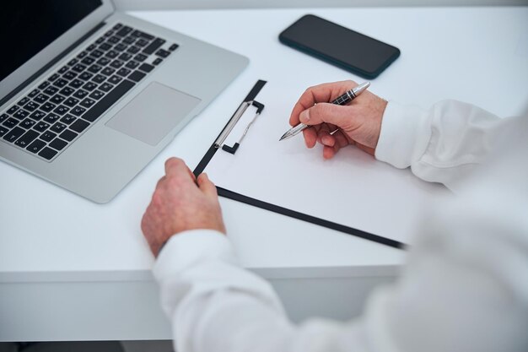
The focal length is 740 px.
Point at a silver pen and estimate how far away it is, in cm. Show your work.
Pixel: (336, 101)
Endpoints: (279, 141), (369, 82)
Apparent size = sqrt((369 - 279)**2 + (141 - 82)**2) = 108 px
True size ~ 13.1 cm
Distance = focal length * true size / apparent size = 740 * 13.1 / 108 = 89.8 cm
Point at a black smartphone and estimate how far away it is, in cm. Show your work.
Pixel: (339, 46)
Endpoints: (284, 29), (391, 62)
Apparent size = sqrt((391 - 284)**2 + (62 - 29)**2) = 112 px
True size ~ 15.4 cm
Distance = focal length * true size / apparent size = 740 * 15.4 / 112 = 101.8 cm
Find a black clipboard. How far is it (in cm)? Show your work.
Pixel: (269, 205)
Endpoints: (218, 134), (404, 247)
Apparent size = sqrt((404 - 218)**2 + (247 - 134)**2) = 218 px
True size ~ 24.8 cm
Distance = focal length * true size / apparent size = 740 * 24.8 / 218 = 84.2 cm
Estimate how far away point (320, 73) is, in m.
0.992
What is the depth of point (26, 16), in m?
0.918
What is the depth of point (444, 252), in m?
0.572
